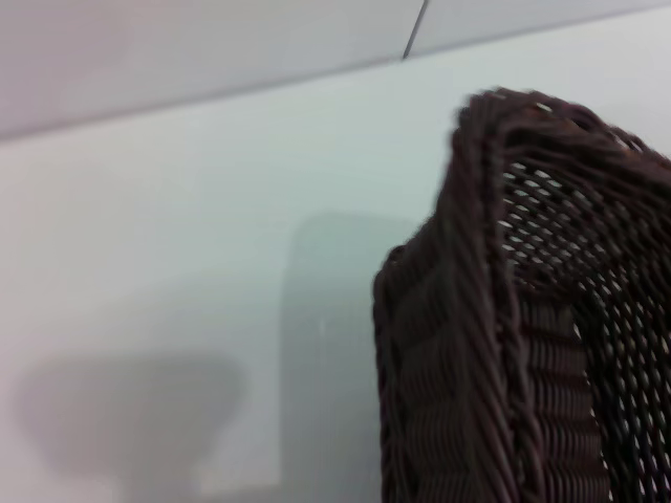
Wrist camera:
Out of point x=232, y=21 and point x=473, y=64, closest to the camera is point x=232, y=21.
The Euclidean distance from point x=232, y=21 to point x=473, y=64 measures 213 millimetres.
The camera's distance to point x=129, y=81 comes out to 408 millimetres.
The distance of point x=558, y=47 from point x=128, y=451 is about 456 millimetres.
